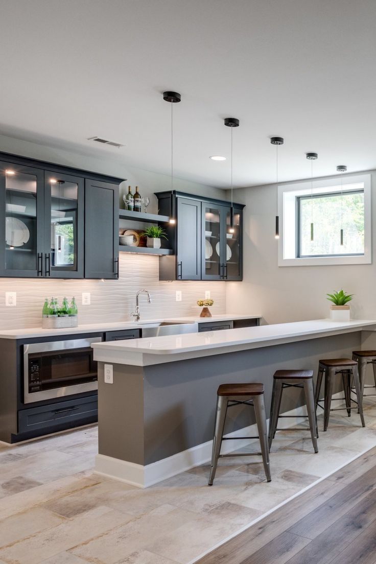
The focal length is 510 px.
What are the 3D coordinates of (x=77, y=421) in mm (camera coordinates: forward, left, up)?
(4582, 988, -1254)

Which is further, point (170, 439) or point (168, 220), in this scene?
point (168, 220)

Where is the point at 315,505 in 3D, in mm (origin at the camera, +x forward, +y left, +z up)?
(2846, -710, -1246)

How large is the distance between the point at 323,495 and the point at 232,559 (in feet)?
3.03

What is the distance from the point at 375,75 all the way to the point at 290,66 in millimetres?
584

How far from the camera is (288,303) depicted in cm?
661

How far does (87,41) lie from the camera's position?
280 cm

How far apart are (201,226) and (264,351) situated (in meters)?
2.45

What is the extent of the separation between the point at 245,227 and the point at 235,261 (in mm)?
514

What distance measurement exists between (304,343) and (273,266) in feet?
6.68

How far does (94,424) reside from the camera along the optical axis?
475 cm

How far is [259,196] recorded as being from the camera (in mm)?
6898

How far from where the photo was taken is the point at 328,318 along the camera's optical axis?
6238 mm

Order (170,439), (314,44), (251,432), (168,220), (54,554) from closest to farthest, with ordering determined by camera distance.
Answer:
(54,554) < (314,44) < (170,439) < (251,432) < (168,220)

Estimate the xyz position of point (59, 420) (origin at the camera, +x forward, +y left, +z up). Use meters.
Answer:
(4.40, 1.11, -1.19)

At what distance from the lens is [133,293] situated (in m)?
5.86

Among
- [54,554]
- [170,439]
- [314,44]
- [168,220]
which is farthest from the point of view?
[168,220]

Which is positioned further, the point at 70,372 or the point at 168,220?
the point at 168,220

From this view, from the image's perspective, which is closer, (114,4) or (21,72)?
(114,4)

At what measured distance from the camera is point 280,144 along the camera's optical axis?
4.82 meters

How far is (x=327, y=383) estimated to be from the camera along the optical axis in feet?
14.8

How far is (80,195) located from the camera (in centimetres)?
488

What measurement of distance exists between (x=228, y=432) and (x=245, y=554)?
1.58 m
